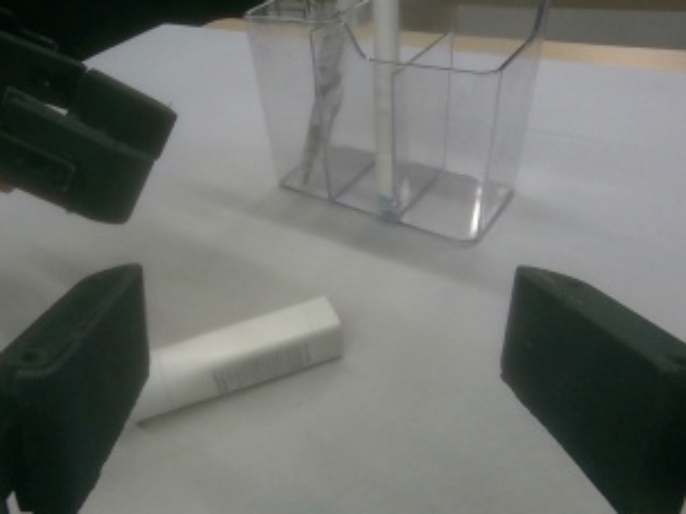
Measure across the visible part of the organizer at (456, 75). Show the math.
Real size ~ 13.0 cm
Edge pixels: (266, 114), (526, 114)
Size in the image = 526 - 266 = 260 px
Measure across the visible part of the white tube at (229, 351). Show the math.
Real size ~ 2.4 cm
Edge pixels: (222, 328), (241, 389)
Size in the image = sqrt((241 - 222)**2 + (389 - 328)**2) = 64 px
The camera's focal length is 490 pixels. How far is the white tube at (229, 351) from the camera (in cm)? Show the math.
Distance from the camera = focal length * real size / size in the image = 490 * 2.4 / 64 = 18.4 cm
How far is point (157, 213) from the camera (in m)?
0.31
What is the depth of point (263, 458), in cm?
17.5
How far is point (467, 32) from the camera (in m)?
0.24
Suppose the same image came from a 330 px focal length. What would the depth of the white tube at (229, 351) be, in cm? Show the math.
Distance from the camera = focal length * real size / size in the image = 330 * 2.4 / 64 = 12.4 cm
